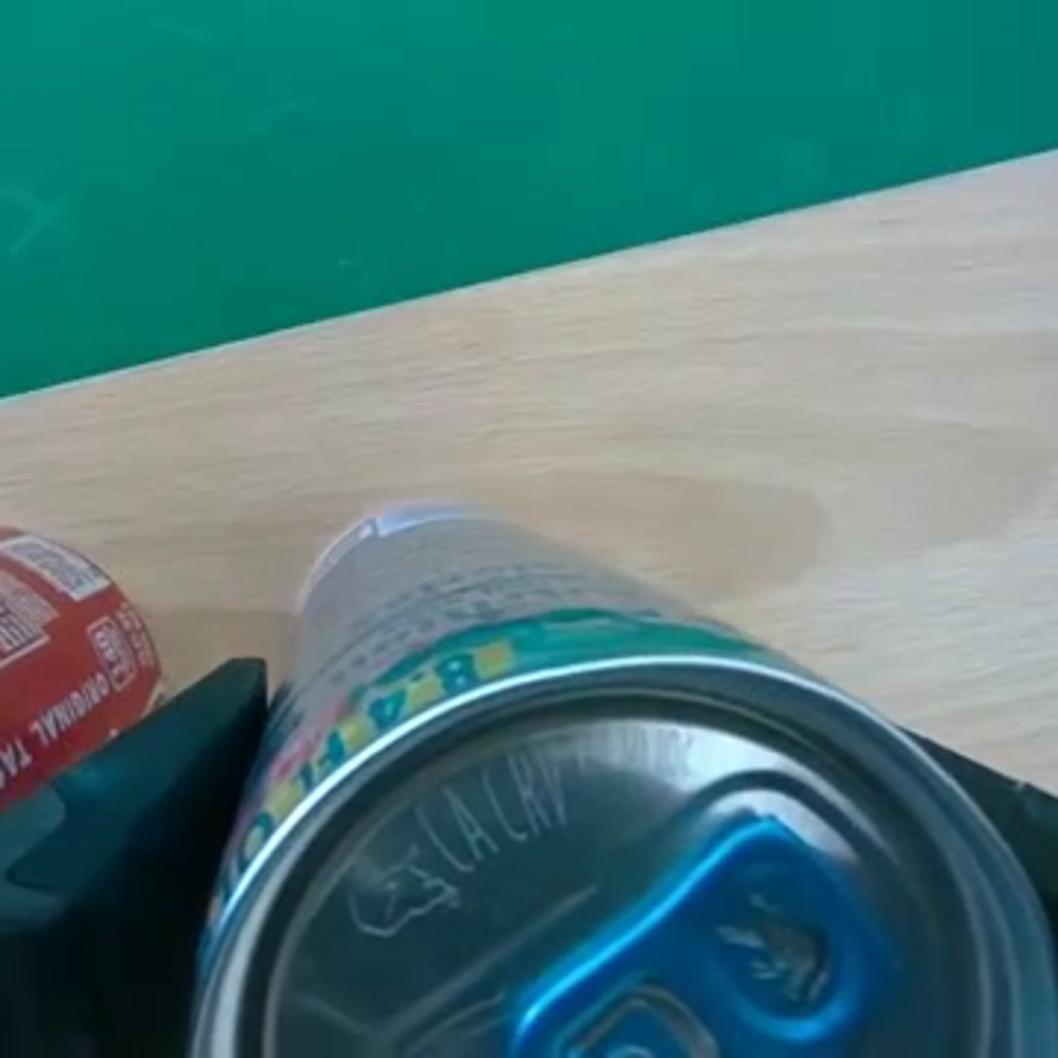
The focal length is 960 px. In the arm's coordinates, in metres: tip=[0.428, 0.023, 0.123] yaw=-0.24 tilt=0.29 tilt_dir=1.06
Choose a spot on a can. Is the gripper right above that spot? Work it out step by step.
Can: at (601, 847)
Spot straight below the gripper: (504, 703)
Error right in the picture: about -0.001 m
Error up in the picture: about 0.001 m
Picture right, in the arm's axes = (cos(yaw), sin(yaw)) = (cos(-0.24), sin(-0.24)) = (0.971, -0.238)
Picture up, in the arm's axes = (-sin(yaw), cos(yaw)) = (0.238, 0.971)
Move = error right * picture right + error up * picture up = -0.001 * (0.971, -0.238) + 0.001 * (0.238, 0.971) = (-0.001, 0.001) m
Goal = tip + move = (0.428, 0.023) + (-0.001, 0.001) = (0.427, 0.024) m
Distance to move = sqrt((-0.001)^2 + 0.001^2) = 0.001 m
Lined up (within 0.02 m)? 0.001 < 0.02, so yes
